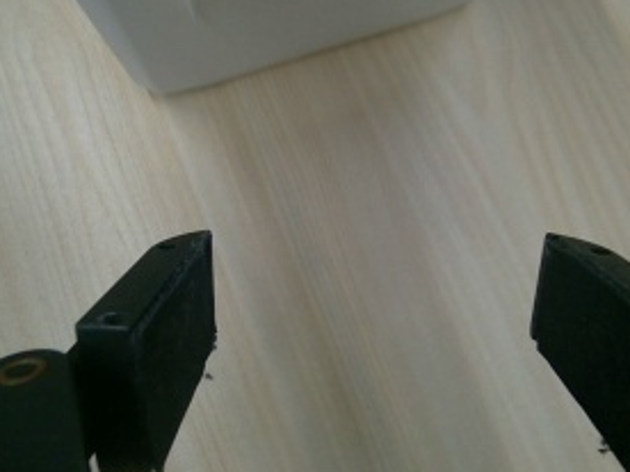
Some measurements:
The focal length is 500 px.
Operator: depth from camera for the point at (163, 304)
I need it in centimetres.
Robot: 7.5cm
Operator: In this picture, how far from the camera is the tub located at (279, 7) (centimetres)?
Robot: 16.2cm
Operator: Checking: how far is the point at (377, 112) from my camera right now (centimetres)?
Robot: 21.9cm
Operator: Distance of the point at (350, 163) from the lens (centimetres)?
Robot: 21.5cm
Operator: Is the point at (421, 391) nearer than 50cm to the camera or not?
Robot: yes
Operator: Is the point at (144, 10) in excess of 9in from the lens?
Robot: no
